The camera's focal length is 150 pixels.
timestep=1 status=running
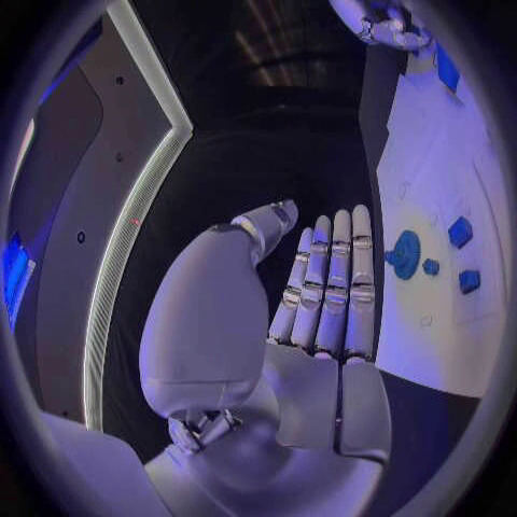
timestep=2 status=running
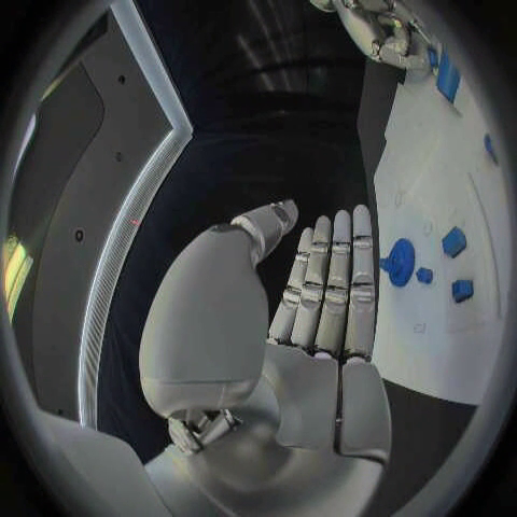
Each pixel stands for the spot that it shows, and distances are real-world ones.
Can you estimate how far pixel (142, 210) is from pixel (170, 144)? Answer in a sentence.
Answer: The straight-line distance between pixel (170, 144) and pixel (142, 210) is 0.76 m.
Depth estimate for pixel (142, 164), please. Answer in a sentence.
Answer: The camera's distance to pixel (142, 164) comes out to 1.27 m.
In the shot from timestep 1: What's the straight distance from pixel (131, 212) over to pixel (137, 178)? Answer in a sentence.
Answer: Taking depth into account, pixel (131, 212) and pixel (137, 178) are 0.37 m apart.
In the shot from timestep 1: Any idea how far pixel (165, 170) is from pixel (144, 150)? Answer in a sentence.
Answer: The straight-line distance between pixel (165, 170) and pixel (144, 150) is 0.37 m.
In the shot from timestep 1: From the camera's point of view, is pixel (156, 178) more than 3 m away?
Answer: No
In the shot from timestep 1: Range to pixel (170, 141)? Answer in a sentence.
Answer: The image puts pixel (170, 141) at a depth of 1.41 m.
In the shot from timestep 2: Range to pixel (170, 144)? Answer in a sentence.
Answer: The range from the camera to pixel (170, 144) is 1.42 m.
